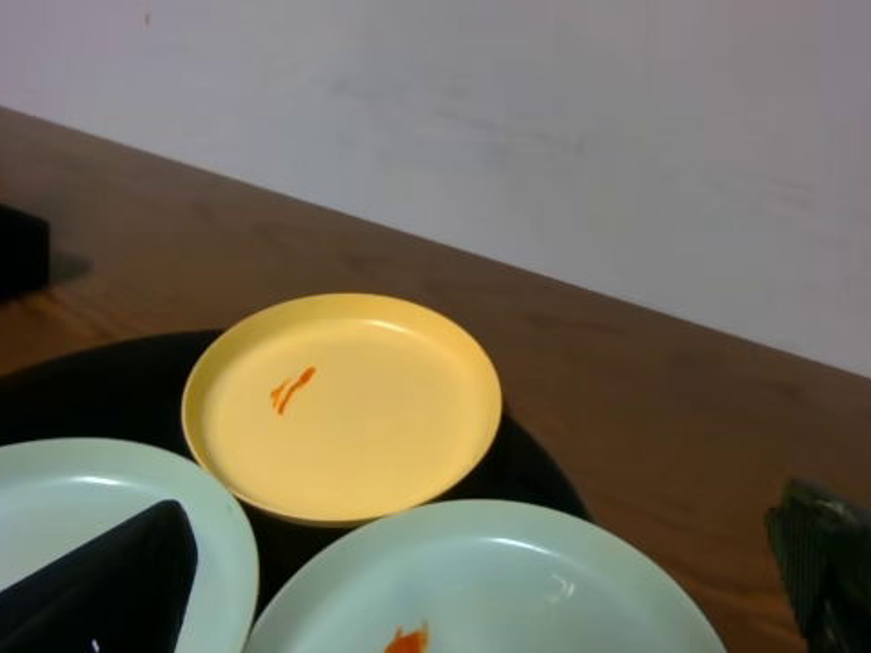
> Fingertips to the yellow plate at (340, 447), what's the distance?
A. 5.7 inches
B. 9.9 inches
B
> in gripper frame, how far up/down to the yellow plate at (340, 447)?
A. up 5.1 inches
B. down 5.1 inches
B
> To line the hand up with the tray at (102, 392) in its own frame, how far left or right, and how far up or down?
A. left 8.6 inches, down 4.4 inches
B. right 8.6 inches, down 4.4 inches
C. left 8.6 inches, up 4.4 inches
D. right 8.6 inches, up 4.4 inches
A
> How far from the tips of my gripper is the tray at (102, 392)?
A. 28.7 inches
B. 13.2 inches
B
